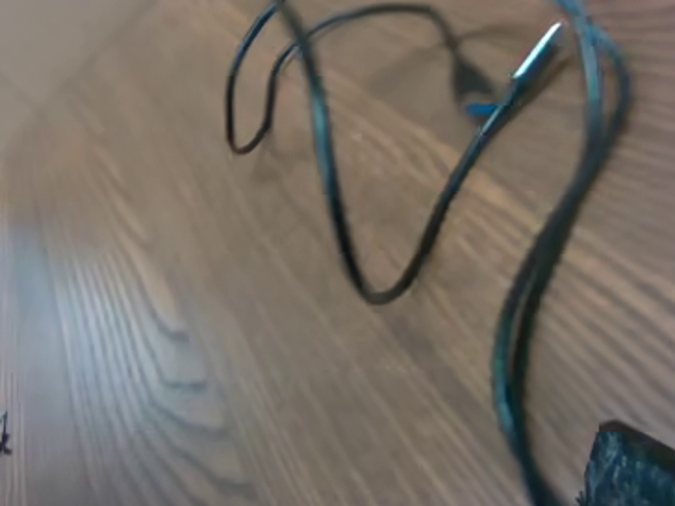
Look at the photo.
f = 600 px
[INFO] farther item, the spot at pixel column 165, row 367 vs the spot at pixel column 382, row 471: The spot at pixel column 165, row 367.
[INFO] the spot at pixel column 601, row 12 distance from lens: 288 mm.
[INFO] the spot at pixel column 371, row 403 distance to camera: 238 mm.
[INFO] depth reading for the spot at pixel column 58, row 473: 309 mm.
